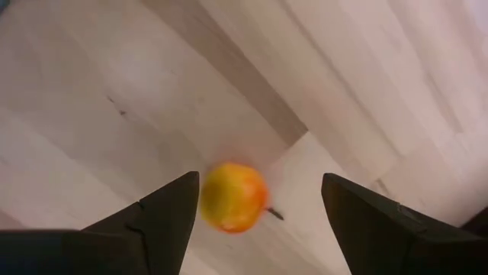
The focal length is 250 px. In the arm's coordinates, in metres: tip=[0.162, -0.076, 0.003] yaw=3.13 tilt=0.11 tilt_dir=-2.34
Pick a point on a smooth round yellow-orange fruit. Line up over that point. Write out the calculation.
Smooth round yellow-orange fruit: at (234, 190)
Where the gripper would land: (259, 164)
Offset right in the image ~ -0.014 m
Offset up in the image ~ -0.005 m
Image right, in the arm's axes = (cos(yaw), sin(yaw)) = (cos(3.13), sin(3.13)) = (-1.000, 0.012)
Image up, in the arm's axes = (-sin(yaw), cos(yaw)) = (-0.012, -1.000)
Move = offset right * image right + offset up * image up = -0.014 * (-1.000, 0.012) + (-0.005) * (-0.012, -1.000) = (0.014, 0.005) m
Goal = tip + move = (0.162, -0.076) + (0.014, 0.005) = (0.176, -0.071) m
Distance to move = sqrt(0.014**2 + 0.005**2) = 0.015 m
Lined up before moving (within 0.02 m)? 0.015 < 0.02, so yes
